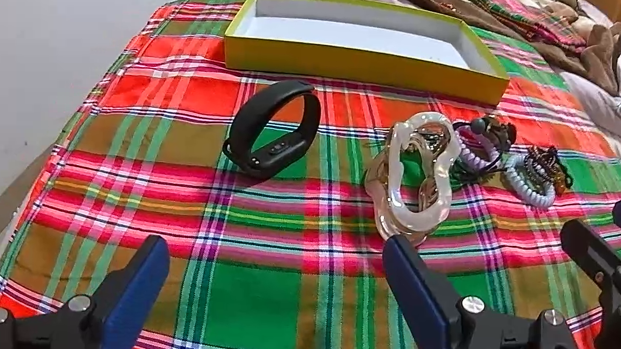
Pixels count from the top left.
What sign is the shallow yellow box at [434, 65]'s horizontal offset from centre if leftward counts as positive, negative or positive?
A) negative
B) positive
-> A
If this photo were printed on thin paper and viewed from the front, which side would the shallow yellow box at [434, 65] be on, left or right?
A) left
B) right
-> B
